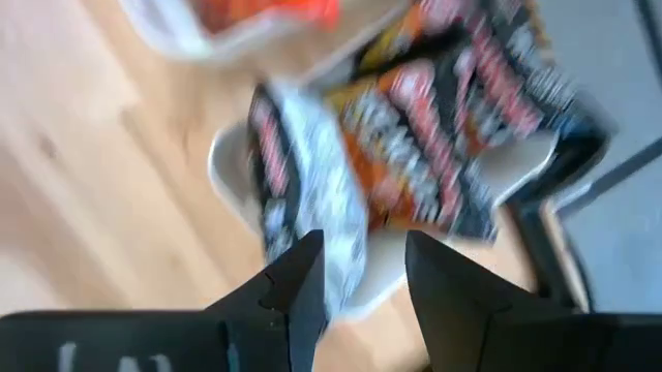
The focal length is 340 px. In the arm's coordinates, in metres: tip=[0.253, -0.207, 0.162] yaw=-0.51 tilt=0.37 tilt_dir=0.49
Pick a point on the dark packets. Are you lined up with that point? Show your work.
Dark packets: at (434, 134)
Spot straight below the gripper: (327, 215)
Gap right in the picture ≈ 0.066 m
Gap up in the picture ≈ 0.045 m
Picture right, in the arm's axes = (cos(yaw), sin(yaw)) = (cos(-0.51), sin(-0.51)) = (0.873, -0.488)
Picture up, in the arm's axes = (-sin(yaw), cos(yaw)) = (0.488, 0.873)
Move = gap right × picture right + gap up × picture up = 0.066 × (0.873, -0.488) + 0.045 × (0.488, 0.873) = (0.080, 0.007) m
New position = tip + move = (0.253, -0.207) + (0.080, 0.007) = (0.333, -0.200) m
Distance to move = √(0.080² + 0.007²) = 0.080 m
Lined up (within 0.02 m)? 0.080 ≥ 0.02, so no
